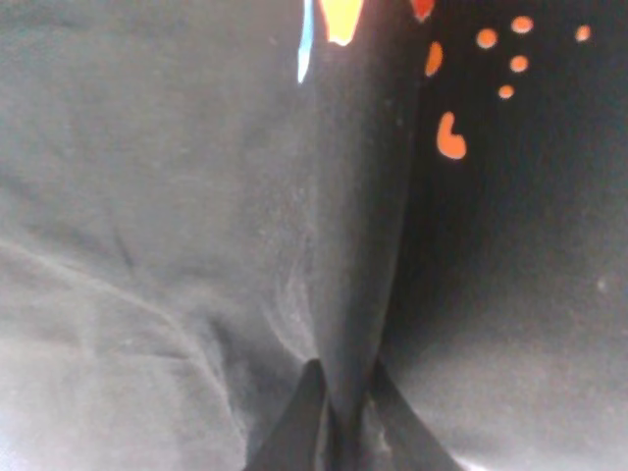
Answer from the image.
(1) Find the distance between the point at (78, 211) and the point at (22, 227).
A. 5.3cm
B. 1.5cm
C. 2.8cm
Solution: C
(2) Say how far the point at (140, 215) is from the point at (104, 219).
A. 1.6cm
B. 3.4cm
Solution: A
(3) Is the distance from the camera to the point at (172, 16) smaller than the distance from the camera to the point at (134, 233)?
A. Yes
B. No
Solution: A
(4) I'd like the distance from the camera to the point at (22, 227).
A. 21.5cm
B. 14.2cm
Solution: A
